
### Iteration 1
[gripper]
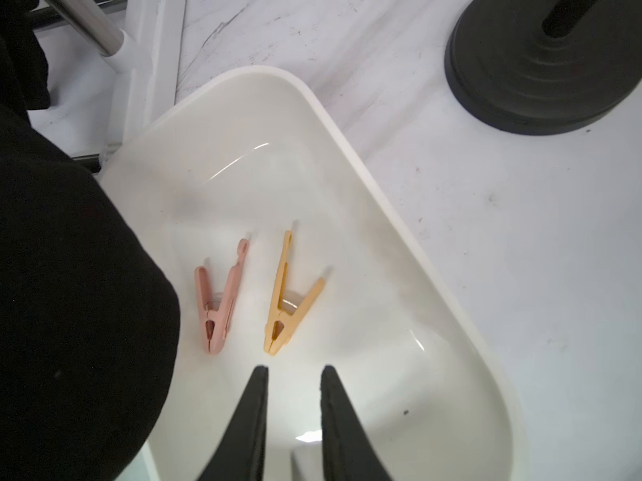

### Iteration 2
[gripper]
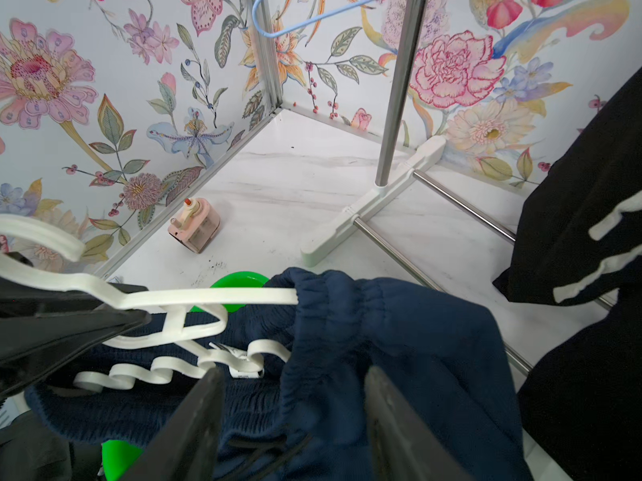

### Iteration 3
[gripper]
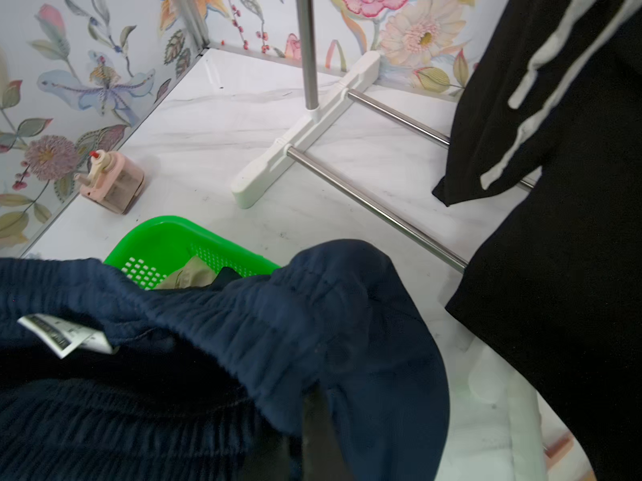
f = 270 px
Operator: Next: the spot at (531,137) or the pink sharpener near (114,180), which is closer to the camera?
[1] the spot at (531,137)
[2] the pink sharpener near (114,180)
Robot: 1
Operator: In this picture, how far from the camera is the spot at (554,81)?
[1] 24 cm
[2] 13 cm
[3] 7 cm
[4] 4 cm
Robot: 1
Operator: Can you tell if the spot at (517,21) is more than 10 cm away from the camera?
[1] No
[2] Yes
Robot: 2
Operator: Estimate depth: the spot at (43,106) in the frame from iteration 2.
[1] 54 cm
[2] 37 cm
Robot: 2
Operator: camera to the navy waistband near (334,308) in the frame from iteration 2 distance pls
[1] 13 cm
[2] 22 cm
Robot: 1
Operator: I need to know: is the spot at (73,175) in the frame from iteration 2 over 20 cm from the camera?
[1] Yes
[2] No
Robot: 1
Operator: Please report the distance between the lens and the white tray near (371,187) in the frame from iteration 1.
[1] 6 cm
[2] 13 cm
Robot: 2
